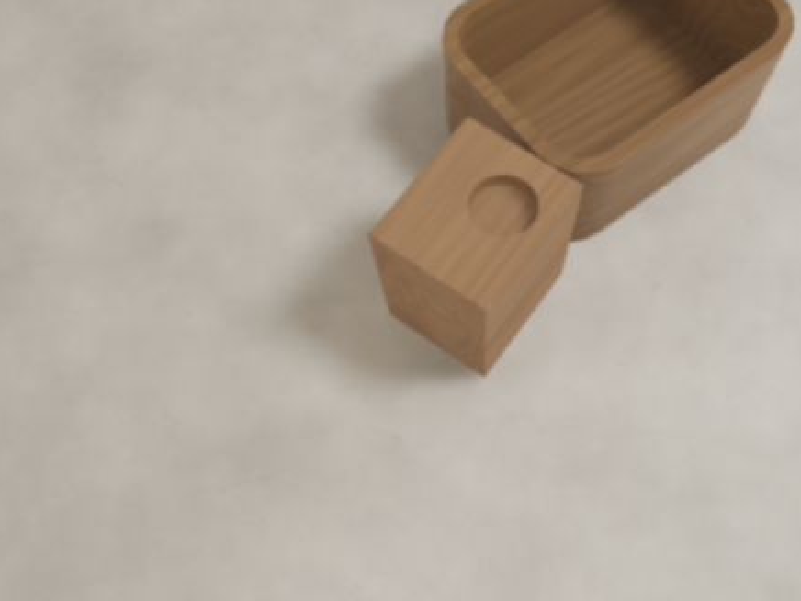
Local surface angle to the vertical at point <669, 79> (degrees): 90
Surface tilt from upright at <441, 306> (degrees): 0
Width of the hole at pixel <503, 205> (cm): 2.6
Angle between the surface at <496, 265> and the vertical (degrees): 90
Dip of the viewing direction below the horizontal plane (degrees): 65
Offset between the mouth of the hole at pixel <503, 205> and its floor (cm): 0.7
